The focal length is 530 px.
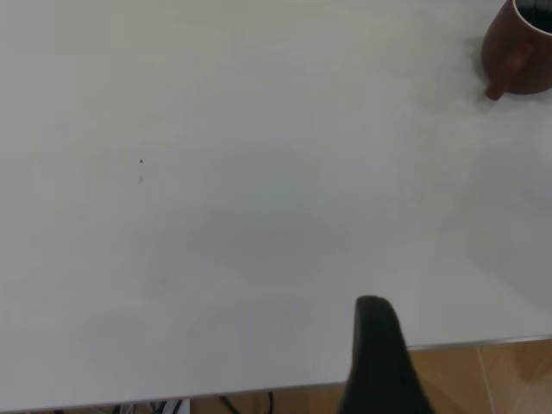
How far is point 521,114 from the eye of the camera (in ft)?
1.86

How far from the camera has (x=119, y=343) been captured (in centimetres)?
46.7

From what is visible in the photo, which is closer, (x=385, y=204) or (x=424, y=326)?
(x=424, y=326)

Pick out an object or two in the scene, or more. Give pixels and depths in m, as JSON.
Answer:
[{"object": "cup", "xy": [519, 47], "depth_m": 0.512}]

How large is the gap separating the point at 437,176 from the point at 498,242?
8.6 cm

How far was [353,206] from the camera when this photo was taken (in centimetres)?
52.1

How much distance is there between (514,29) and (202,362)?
422mm

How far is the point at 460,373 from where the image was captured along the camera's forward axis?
1.39m

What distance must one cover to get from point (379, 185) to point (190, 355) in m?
0.24

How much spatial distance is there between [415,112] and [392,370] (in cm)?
50.9

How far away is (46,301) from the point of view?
483 millimetres

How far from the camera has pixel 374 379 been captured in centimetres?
9.0

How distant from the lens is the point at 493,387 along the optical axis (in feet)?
4.51

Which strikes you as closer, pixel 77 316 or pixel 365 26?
pixel 77 316

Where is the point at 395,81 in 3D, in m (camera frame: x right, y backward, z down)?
(0.125, -0.585, -0.146)

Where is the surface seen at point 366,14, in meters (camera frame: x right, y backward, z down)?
(0.099, -0.626, -0.235)

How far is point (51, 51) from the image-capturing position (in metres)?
0.60

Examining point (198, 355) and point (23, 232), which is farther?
point (23, 232)
